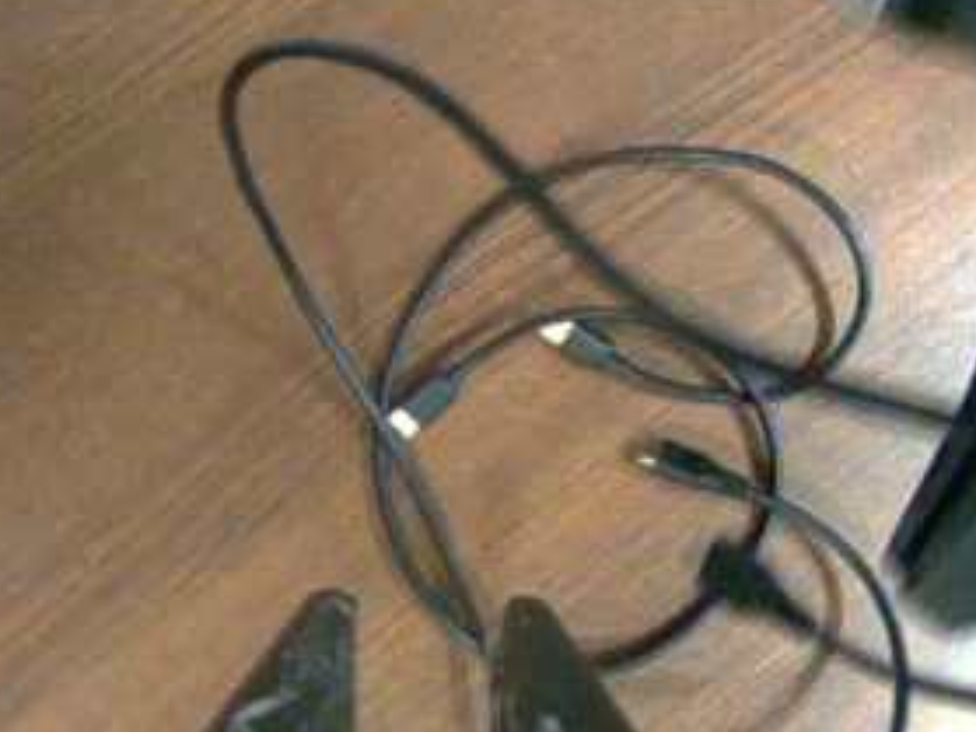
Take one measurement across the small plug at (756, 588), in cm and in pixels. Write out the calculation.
Physical size ≈ 5.3 cm
Opposite edges: (703, 555), (816, 626)
Apparent size = √((816 − 703)² + (626 − 555)²) = 133 px
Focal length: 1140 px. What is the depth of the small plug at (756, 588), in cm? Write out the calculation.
Distance = focal length × physical size ÷ apparent size = 1140 × 5.3 ÷ 133 = 45.4 cm
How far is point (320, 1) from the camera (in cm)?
50.2
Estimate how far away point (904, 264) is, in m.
0.49
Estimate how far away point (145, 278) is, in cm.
47.2
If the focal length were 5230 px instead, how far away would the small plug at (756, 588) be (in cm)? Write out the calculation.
Distance = focal length × physical size ÷ apparent size = 5230 × 5.3 ÷ 133 = 208.4 cm
